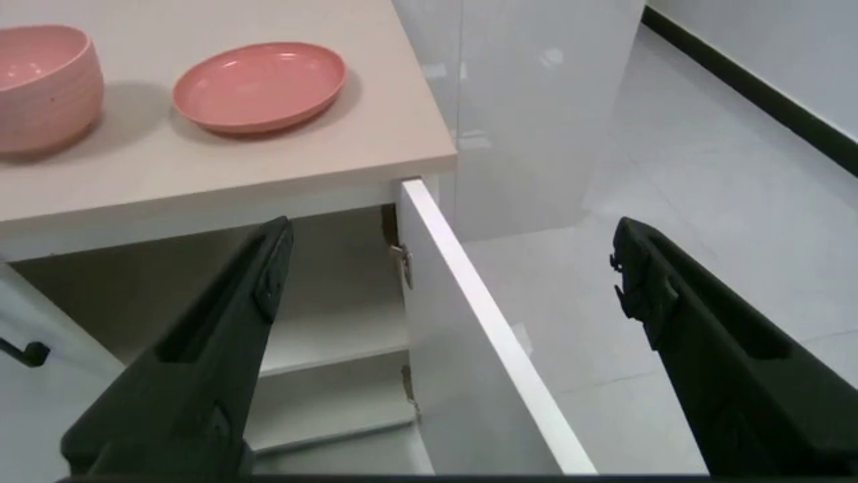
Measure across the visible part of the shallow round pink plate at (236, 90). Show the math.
Actual span ≈ 16.4 cm
Edge pixels: (173, 98), (344, 78)
Span in pixels = √((344 − 173)² + (98 − 78)²) = 172 px
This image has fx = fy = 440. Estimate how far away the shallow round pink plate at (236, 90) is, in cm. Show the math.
Depth = focal length × actual span / span in pixels = 440 × 16.4 / 172 = 42.0 cm
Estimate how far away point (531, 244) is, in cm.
128.8
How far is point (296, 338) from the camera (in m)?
0.654
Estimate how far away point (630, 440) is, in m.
0.935
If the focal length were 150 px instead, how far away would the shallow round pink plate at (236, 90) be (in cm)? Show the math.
Depth = focal length × actual span / span in pixels = 150 × 16.4 / 172 = 14.3 cm
